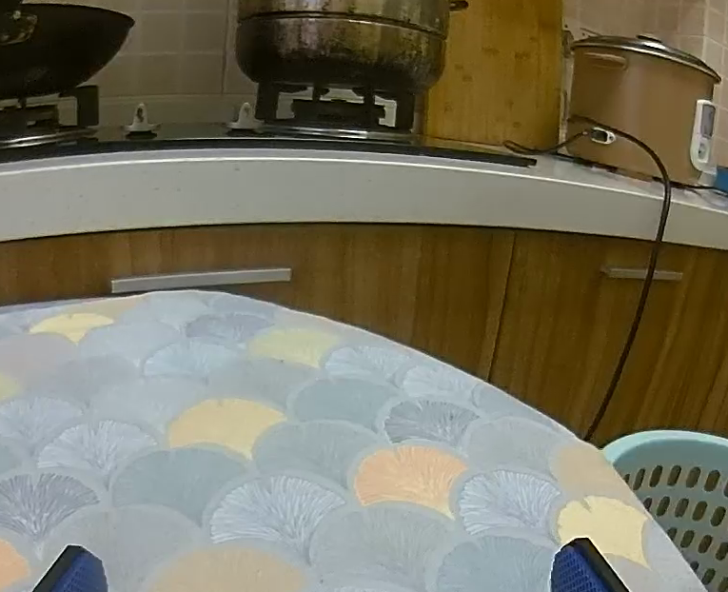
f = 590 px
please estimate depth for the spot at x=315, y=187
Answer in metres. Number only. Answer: 0.452
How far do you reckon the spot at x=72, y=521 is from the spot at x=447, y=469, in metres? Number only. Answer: 0.167
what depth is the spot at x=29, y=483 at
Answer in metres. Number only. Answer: 0.213
